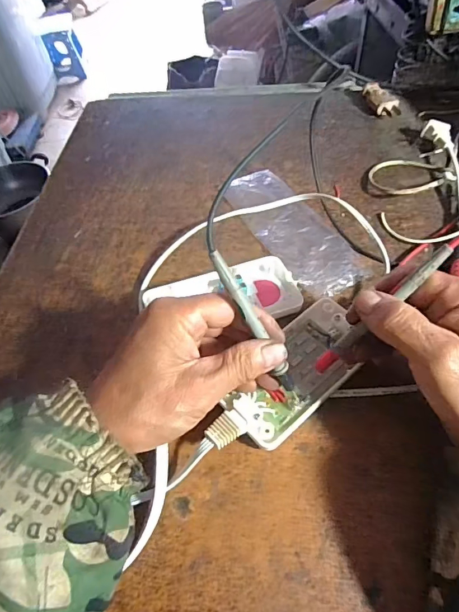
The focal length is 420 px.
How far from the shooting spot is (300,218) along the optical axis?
42.0 cm

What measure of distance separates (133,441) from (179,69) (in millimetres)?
2108

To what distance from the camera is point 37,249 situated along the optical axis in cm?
42.5

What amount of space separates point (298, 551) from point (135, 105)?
0.56 meters

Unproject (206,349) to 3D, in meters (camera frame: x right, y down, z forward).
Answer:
(-0.016, 0.031, 0.297)

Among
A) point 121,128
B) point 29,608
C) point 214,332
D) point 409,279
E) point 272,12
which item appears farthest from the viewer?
point 272,12

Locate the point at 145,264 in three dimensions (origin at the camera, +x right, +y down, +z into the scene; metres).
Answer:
(-0.080, -0.039, 0.406)

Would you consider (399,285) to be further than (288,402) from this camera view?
No

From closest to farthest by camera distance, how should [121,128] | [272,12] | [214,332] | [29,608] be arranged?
[29,608], [214,332], [121,128], [272,12]

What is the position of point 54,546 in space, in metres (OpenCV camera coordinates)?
(-0.084, 0.116, 0.201)

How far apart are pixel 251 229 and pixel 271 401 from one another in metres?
0.19

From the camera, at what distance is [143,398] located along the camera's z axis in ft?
0.76

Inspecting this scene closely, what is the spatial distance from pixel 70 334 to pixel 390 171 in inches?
14.40

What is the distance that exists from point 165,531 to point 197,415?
0.286 ft

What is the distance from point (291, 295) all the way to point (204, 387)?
0.492ft

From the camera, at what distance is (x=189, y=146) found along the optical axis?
51.8 centimetres

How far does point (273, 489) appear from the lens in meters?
0.28

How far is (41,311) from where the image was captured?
37.6 centimetres

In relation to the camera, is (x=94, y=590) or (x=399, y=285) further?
(x=399, y=285)

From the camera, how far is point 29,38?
2128 millimetres

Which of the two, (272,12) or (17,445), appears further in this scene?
(272,12)

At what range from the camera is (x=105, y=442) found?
0.23 m

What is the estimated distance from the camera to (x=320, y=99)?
55.2cm
